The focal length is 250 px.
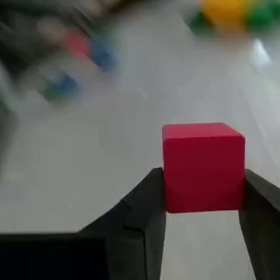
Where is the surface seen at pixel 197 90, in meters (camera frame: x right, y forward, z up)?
(0.071, 0.305, 0.061)

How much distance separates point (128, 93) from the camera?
1.255ft

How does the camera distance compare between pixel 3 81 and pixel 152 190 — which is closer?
pixel 152 190

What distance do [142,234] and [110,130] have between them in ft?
1.013

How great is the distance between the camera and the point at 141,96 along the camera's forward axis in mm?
362

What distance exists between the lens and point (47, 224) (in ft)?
1.121

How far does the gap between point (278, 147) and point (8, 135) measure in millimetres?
501

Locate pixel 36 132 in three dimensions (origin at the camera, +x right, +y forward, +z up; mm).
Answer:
(-185, 481, 13)

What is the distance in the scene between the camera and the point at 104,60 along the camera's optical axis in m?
0.424

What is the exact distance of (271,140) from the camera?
0.221 m

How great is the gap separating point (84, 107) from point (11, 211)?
0.190 m

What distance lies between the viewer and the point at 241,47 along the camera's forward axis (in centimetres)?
29.8

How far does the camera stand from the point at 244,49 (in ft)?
0.965

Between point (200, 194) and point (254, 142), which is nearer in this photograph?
point (200, 194)

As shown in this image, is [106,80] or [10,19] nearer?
[106,80]

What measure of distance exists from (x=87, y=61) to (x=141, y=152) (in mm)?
276

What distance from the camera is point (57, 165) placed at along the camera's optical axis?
0.394 meters

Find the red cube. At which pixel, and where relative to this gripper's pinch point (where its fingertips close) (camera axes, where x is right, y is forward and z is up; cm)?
[203, 166], offset (-0.1, -1.6, 0.8)
